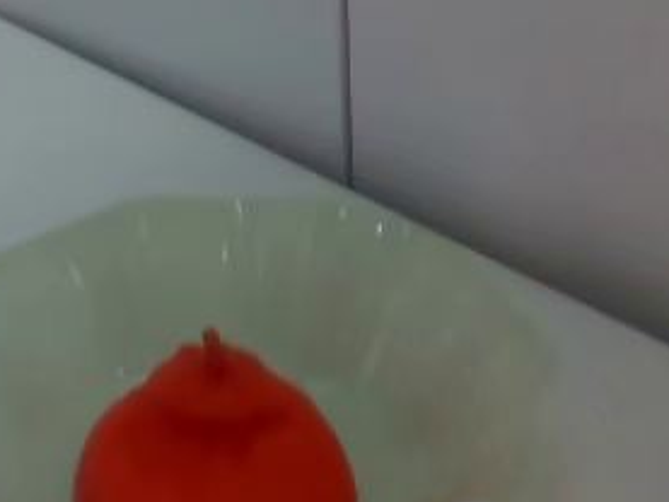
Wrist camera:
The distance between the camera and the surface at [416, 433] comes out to 48.7 centimetres.
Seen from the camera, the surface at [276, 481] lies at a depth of 42.5 centimetres.
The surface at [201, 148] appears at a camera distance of 67.4 centimetres.
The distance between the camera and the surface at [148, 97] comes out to 71.5 centimetres.
